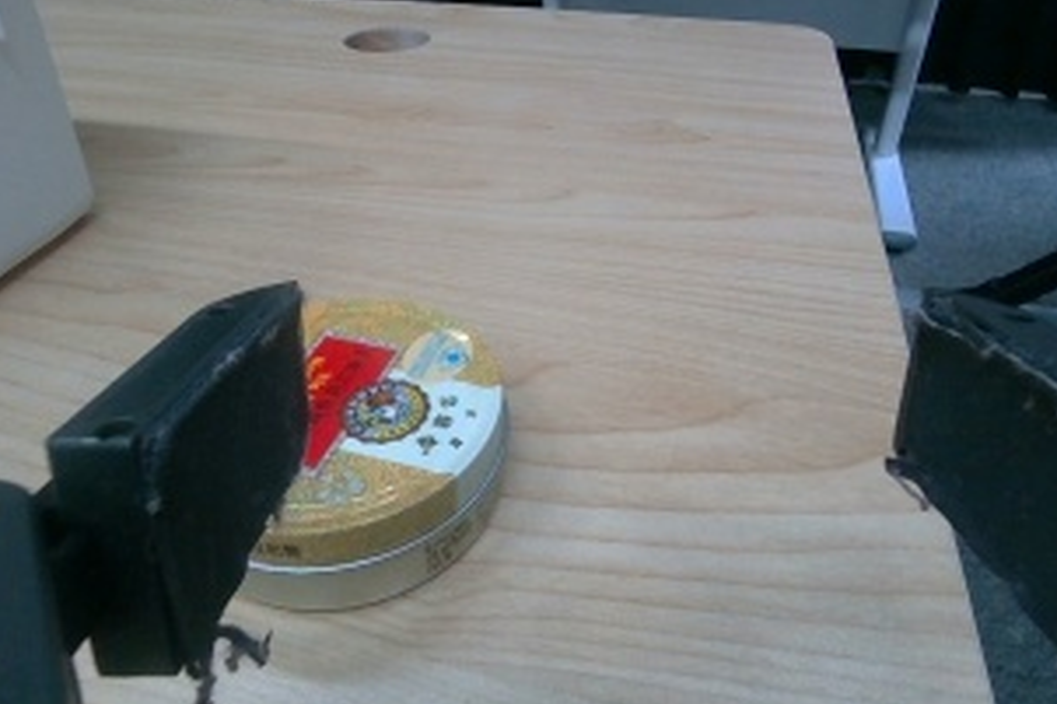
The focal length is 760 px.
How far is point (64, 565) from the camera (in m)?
0.06
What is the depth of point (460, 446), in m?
0.15
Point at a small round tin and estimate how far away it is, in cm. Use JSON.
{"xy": [390, 495], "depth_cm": 13.8}
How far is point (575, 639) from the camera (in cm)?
13.9
